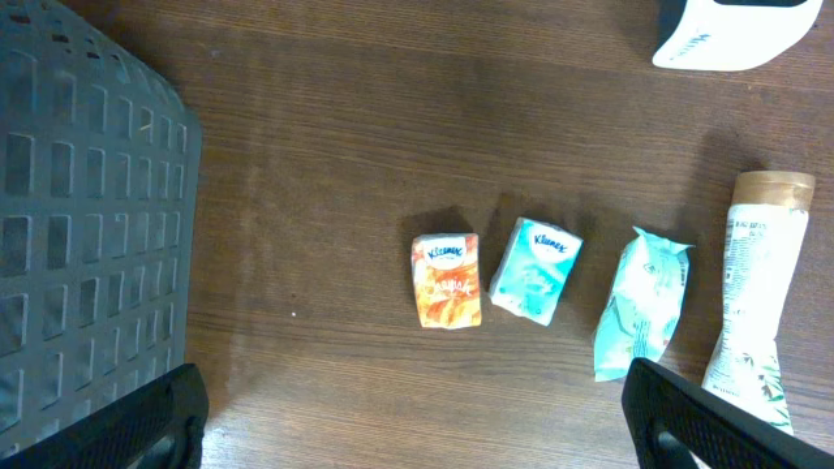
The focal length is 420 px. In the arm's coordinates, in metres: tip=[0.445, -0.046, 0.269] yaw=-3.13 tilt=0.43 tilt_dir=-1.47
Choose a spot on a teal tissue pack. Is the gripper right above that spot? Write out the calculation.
Teal tissue pack: at (542, 249)
Spot straight below the gripper: (429, 269)
Offset right in the picture ≈ 0.091 m
Offset up in the picture ≈ 0.018 m
Picture right, in the arm's axes = (cos(yaw), sin(yaw)) = (cos(-3.13), sin(-3.13)) = (-1.000, -0.012)
Picture up, in the arm's axes = (-sin(yaw), cos(yaw)) = (0.012, -1.000)
Move = offset right * picture right + offset up * picture up = 0.091 * (-1.000, -0.012) + 0.018 * (0.012, -1.000) = (-0.091, -0.019) m
Goal = tip + move = (0.445, -0.046) + (-0.091, -0.019) = (0.354, -0.065) m
Distance to move = sqrt((-0.091)^2 + (-0.019)^2) = 0.093 m
Lined up (within 0.02 m)? 0.093 >= 0.02, so no
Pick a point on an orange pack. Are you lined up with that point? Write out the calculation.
Orange pack: at (445, 253)
Spot straight below the gripper: (429, 269)
Offset right in the picture ≈ 0.013 m
Offset up in the picture ≈ 0.013 m
Picture right, in the arm's axes = (cos(yaw), sin(yaw)) = (cos(-3.13), sin(-3.13)) = (-1.000, -0.012)
Picture up, in the arm's axes = (-sin(yaw), cos(yaw)) = (0.012, -1.000)
Move = offset right * picture right + offset up * picture up = 0.013 * (-1.000, -0.012) + 0.013 * (0.012, -1.000) = (-0.013, -0.013) m
Goal = tip + move = (0.445, -0.046) + (-0.013, -0.013) = (0.432, -0.059) m
Distance to move = sqrt((-0.013)^2 + (-0.013)^2) = 0.018 m
Lined up (within 0.02 m)? 0.018 < 0.02, so yes
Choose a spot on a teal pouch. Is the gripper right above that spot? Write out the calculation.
Teal pouch: at (641, 314)
Spot straight below the gripper: (429, 269)
Offset right in the picture ≈ 0.165 m
Offset up in the picture ≈ -0.031 m
Picture right, in the arm's axes = (cos(yaw), sin(yaw)) = (cos(-3.13), sin(-3.13)) = (-1.000, -0.012)
Picture up, in the arm's axes = (-sin(yaw), cos(yaw)) = (0.012, -1.000)
Move = offset right * picture right + offset up * picture up = 0.165 * (-1.000, -0.012) + (-0.031) * (0.012, -1.000) = (-0.165, 0.029) m
Goal = tip + move = (0.445, -0.046) + (-0.165, 0.029) = (0.280, -0.017) m
Distance to move = sqrt((-0.165)^2 + 0.029^2) = 0.168 m
Lined up (within 0.02 m)? 0.168 >= 0.02, so no
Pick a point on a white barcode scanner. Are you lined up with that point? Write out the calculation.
White barcode scanner: at (722, 34)
Spot straight below the gripper: (429, 269)
Offset right in the picture ≈ 0.210 m
Offset up in the picture ≈ 0.176 m
Picture right, in the arm's axes = (cos(yaw), sin(yaw)) = (cos(-3.13), sin(-3.13)) = (-1.000, -0.012)
Picture up, in the arm's axes = (-sin(yaw), cos(yaw)) = (0.012, -1.000)
Move = offset right * picture right + offset up * picture up = 0.210 * (-1.000, -0.012) + 0.176 * (0.012, -1.000) = (-0.208, -0.179) m
Goal = tip + move = (0.445, -0.046) + (-0.208, -0.179) = (0.237, -0.225) m
Distance to move = sqrt((-0.208)^2 + (-0.179)^2) = 0.274 m
Lined up (within 0.02 m)? 0.274 >= 0.02, so no
